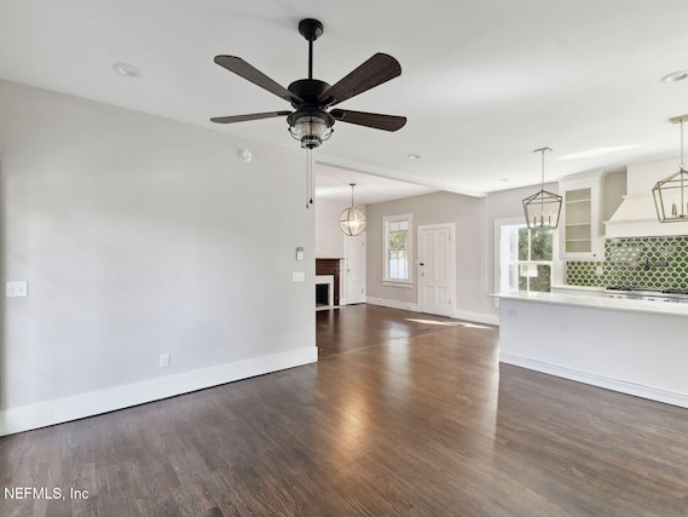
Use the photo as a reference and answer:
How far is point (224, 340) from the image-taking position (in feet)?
12.0

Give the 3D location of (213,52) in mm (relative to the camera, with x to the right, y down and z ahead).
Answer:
(-864, -1357, 2233)

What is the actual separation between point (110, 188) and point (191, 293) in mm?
1197

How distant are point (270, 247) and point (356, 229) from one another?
3.54 metres

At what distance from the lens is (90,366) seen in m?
2.91

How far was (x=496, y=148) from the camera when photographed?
421 cm

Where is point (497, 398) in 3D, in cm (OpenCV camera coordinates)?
(149, 136, 330)

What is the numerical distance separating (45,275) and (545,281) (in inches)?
280

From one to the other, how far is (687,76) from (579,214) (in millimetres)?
3322

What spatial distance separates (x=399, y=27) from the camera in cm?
200

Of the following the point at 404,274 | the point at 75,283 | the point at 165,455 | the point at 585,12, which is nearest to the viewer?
the point at 585,12

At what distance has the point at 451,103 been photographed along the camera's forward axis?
298 cm

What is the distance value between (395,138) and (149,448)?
145 inches

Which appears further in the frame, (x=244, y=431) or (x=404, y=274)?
(x=404, y=274)

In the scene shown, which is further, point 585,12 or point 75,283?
point 75,283

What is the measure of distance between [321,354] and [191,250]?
89.2 inches

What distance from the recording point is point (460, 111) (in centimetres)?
315

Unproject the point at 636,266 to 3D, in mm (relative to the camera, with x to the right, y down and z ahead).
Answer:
(4357, 127, 5083)

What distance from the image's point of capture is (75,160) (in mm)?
2859

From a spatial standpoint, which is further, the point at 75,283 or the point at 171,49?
the point at 75,283

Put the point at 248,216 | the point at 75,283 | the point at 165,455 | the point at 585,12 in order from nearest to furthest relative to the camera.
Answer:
the point at 585,12 < the point at 165,455 < the point at 75,283 < the point at 248,216

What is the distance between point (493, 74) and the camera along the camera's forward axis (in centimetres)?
250

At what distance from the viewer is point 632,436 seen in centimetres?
262
